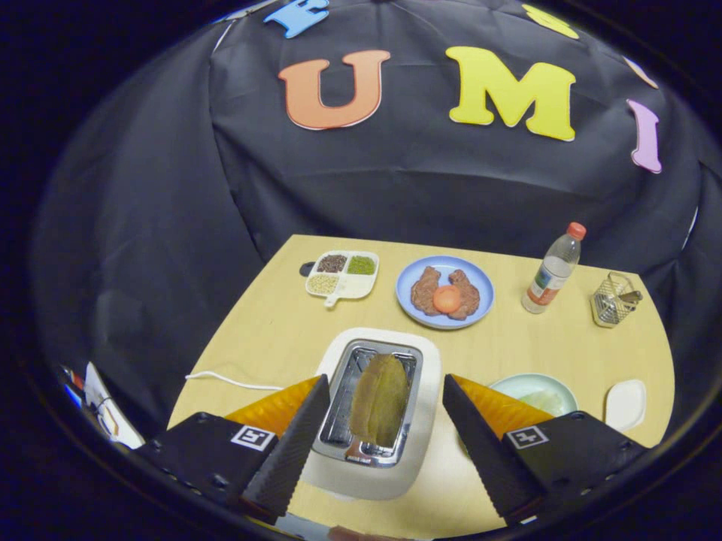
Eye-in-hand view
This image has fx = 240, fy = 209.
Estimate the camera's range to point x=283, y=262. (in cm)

64.8 cm

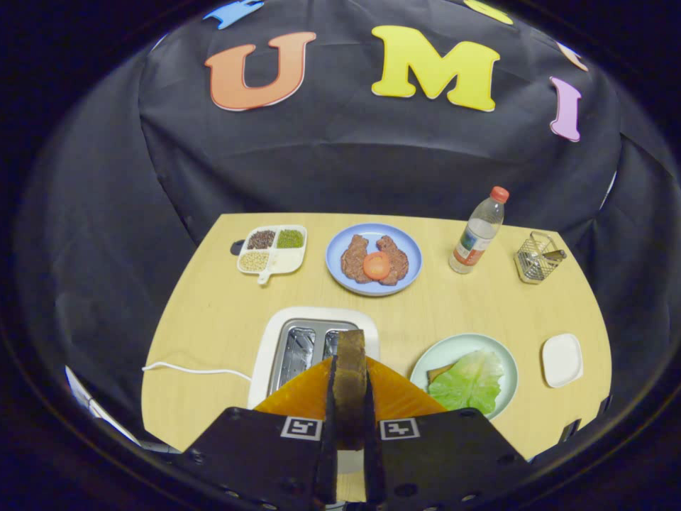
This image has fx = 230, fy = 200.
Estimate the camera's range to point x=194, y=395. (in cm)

26.4 cm

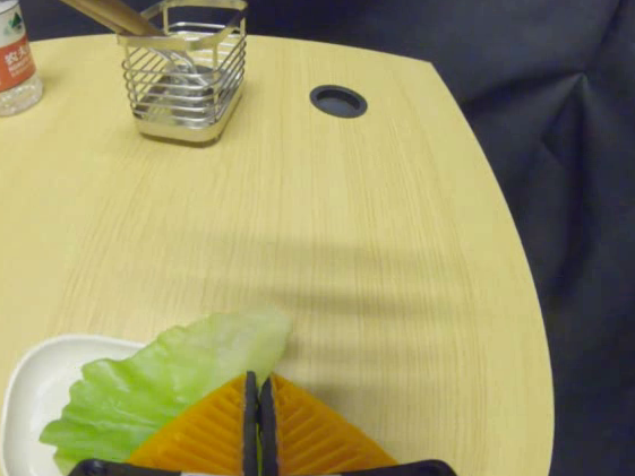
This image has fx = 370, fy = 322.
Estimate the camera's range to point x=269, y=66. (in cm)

37.0 cm

